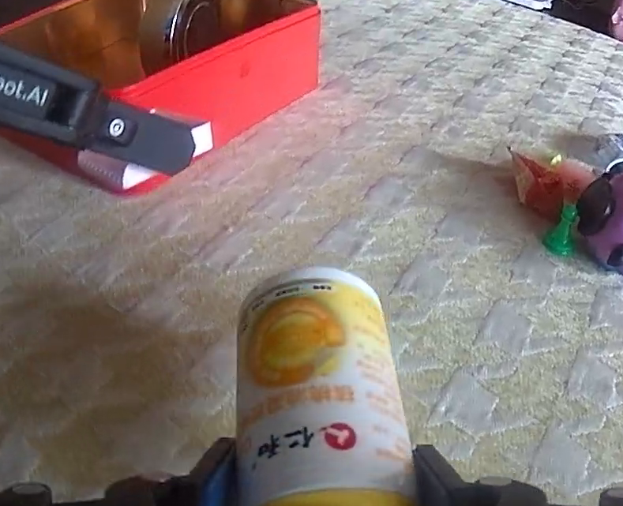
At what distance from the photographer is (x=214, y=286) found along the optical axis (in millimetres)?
261

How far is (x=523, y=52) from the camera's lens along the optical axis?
0.491m

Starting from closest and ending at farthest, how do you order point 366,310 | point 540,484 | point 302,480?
point 302,480, point 366,310, point 540,484

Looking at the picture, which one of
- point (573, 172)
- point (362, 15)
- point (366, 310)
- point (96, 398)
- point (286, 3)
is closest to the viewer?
point (366, 310)

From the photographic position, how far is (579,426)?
0.681 ft

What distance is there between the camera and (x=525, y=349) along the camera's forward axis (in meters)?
0.237

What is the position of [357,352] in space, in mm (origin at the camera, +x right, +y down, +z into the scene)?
(11, 23, 138)

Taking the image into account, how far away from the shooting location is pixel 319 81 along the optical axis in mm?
420

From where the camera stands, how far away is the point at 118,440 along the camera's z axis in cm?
20.0

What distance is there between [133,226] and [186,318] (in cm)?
7.2

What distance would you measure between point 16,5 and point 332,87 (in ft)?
7.857

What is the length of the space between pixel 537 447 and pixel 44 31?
425mm

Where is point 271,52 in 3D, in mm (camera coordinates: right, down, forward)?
(-25, -124, 349)

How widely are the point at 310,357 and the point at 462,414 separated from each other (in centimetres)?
10.3

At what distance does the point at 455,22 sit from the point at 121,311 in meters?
0.444

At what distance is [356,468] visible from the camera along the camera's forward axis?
11.1 cm

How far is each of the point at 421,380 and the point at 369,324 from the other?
0.281 ft

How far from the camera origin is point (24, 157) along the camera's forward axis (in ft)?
1.136

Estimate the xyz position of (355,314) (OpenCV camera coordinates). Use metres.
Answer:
(0.011, 0.016, 0.148)

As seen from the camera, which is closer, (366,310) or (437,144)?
(366,310)

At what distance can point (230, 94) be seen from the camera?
33.4cm

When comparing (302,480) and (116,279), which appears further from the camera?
(116,279)

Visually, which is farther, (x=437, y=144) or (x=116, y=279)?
(x=437, y=144)
